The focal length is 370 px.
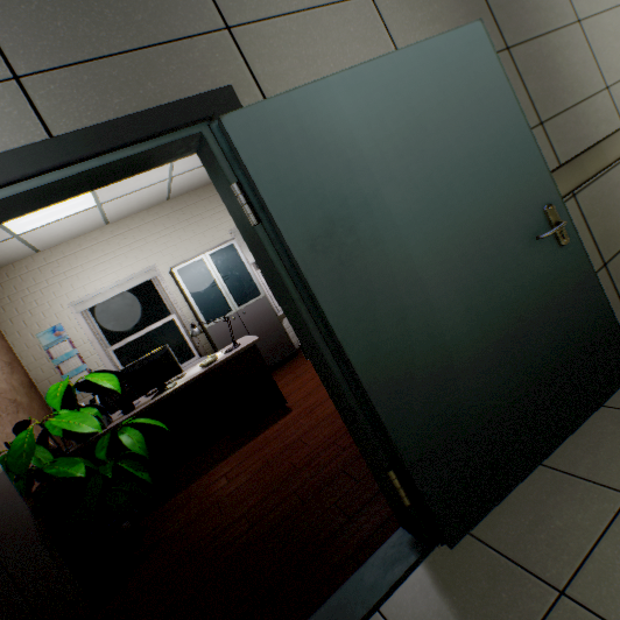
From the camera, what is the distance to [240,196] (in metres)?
1.46

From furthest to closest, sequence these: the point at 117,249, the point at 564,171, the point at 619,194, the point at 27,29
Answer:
the point at 117,249, the point at 619,194, the point at 564,171, the point at 27,29

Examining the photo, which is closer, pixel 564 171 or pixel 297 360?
pixel 564 171

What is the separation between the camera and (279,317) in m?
6.76

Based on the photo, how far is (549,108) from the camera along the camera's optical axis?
2263mm

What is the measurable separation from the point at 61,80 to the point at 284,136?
0.80 meters

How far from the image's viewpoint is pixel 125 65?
4.44 feet

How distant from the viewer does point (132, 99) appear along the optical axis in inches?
53.4

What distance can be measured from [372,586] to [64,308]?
560cm

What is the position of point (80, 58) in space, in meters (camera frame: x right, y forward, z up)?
(-0.82, 1.30, 0.90)

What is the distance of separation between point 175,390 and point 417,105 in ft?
10.9

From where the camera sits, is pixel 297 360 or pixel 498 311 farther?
pixel 297 360

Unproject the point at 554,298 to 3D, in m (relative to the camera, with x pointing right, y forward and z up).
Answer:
(1.23, 1.88, 0.06)

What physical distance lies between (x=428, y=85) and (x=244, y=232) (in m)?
1.08

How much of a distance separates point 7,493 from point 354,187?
2662 mm

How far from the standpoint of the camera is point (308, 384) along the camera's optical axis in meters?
4.71

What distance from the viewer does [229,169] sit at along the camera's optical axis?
1481 mm

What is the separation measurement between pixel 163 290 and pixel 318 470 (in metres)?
4.40

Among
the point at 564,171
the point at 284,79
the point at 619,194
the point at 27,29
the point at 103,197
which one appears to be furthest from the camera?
the point at 103,197

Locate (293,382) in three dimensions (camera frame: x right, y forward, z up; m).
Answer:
(-0.23, 5.07, -0.97)

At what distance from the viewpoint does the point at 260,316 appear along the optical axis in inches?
239

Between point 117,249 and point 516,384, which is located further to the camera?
point 117,249

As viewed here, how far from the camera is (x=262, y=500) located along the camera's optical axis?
282cm
